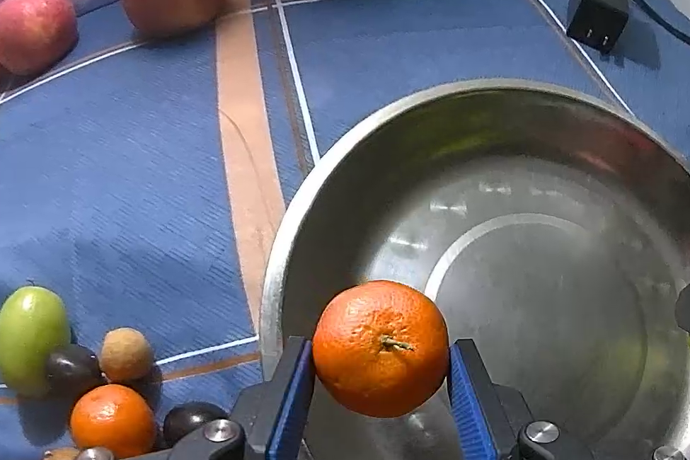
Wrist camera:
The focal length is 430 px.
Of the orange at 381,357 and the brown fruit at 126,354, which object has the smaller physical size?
brown fruit
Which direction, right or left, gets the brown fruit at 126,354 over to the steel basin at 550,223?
right
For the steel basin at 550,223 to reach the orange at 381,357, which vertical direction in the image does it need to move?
down
